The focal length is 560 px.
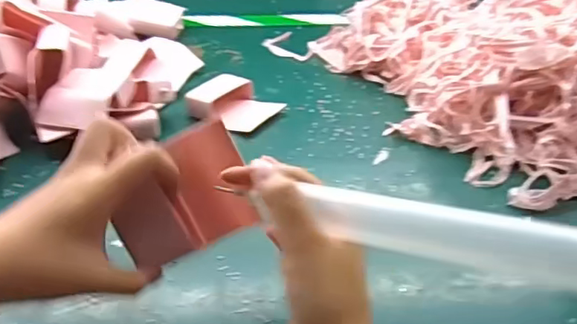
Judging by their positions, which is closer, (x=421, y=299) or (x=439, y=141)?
(x=421, y=299)

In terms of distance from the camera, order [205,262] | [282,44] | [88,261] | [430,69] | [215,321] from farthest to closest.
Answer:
[282,44] → [430,69] → [205,262] → [215,321] → [88,261]

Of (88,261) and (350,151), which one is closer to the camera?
(88,261)

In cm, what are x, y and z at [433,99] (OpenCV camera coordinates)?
(14.2, -6.2, 57.8)

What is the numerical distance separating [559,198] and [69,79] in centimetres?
46.2

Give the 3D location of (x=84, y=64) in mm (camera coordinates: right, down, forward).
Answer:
(-221, -106, 591)

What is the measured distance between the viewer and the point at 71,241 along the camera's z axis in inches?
11.16

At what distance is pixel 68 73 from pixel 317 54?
317mm

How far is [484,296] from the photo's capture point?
396mm

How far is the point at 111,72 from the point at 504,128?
0.395m

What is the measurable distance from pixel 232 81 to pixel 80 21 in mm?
179

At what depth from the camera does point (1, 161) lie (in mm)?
495

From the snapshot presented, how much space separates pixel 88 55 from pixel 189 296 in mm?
339

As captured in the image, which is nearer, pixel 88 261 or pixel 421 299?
pixel 88 261

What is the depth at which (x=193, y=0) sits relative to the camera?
6.199ft

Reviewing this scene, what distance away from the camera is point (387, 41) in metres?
0.658

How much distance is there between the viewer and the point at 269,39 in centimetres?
76.2

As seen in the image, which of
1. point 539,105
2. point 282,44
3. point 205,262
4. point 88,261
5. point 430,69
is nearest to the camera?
point 88,261

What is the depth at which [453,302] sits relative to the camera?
0.390 metres

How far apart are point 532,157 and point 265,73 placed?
31.5 cm

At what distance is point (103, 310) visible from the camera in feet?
1.208

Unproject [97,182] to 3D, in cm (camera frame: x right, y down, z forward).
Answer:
(-10.3, 1.1, 29.2)

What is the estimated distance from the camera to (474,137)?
1.762 feet
